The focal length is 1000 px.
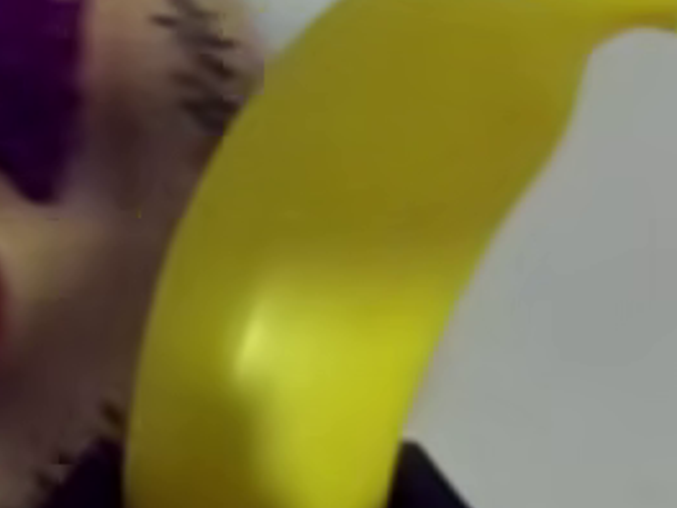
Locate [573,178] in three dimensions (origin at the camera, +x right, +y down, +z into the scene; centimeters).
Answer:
(9.4, -3.1, 39.4)

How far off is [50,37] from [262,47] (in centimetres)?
8.1

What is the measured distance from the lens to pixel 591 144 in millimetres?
397

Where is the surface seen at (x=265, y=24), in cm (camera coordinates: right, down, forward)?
(-2.6, -8.4, 35.9)

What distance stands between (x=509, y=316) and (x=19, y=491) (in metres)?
0.192

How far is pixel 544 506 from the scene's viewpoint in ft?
1.250

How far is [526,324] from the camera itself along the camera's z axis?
0.383 m

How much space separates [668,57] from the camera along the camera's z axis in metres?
0.414

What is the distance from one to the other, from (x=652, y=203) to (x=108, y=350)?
0.230m

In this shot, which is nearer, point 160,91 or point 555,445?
point 160,91

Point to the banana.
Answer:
(355, 296)

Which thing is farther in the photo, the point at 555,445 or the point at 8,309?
the point at 555,445

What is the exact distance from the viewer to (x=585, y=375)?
0.390 metres

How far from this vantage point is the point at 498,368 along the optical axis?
378 millimetres

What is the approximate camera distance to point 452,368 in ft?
1.220

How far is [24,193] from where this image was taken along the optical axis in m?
0.319

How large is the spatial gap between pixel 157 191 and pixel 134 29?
5.7 centimetres

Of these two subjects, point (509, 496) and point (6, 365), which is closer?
point (6, 365)
